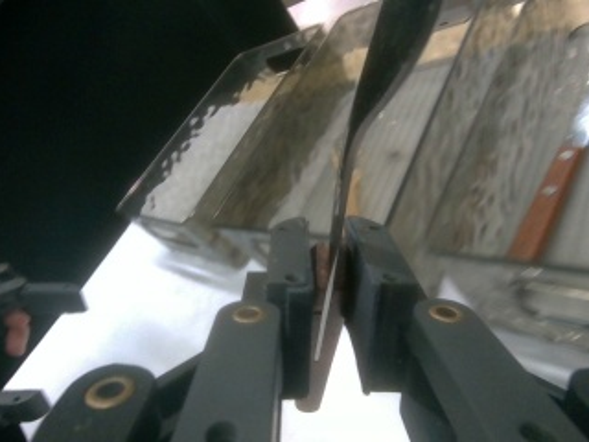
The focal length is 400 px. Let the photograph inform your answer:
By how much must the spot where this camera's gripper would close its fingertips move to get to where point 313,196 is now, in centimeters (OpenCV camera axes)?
(1.0, -3.0, 26.2)

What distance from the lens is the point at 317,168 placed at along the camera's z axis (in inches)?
15.14

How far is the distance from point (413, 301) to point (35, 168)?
43.05 inches

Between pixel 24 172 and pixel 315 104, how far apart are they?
849 millimetres

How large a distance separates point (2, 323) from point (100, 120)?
89.7 centimetres

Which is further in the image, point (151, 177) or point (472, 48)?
point (151, 177)

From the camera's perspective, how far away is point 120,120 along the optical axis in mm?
1089

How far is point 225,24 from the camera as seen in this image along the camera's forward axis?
1323 mm

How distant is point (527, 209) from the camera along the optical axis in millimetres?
244

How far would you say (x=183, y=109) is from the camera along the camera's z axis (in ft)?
4.029

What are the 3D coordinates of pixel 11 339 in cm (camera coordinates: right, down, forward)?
(-20.9, 8.8, 29.1)

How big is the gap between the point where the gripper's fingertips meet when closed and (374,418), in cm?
15.6

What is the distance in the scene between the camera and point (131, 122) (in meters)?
1.111

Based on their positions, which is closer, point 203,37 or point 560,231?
point 560,231

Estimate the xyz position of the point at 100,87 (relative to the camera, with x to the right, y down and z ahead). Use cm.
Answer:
(-51.5, -35.4, 105.1)

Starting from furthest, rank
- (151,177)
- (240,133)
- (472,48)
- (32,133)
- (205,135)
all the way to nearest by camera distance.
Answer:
(32,133)
(240,133)
(205,135)
(151,177)
(472,48)

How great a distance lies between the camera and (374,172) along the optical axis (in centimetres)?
34.5

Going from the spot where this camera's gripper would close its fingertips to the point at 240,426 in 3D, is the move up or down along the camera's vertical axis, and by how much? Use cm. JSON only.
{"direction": "down", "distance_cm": 1.7}

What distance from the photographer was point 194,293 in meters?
0.394

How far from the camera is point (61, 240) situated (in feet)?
3.227

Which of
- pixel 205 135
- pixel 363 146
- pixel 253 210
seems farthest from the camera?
pixel 205 135

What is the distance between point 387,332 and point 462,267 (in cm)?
11.5

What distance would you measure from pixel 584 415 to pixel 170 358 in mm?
352

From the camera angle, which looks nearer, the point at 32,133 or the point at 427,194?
the point at 427,194

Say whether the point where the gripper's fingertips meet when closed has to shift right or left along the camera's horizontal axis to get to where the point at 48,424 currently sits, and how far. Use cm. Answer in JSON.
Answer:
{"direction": "left", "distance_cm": 3.7}

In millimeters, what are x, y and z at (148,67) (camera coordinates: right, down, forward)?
(-422, -444, 1148)

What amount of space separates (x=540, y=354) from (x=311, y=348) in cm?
16.8
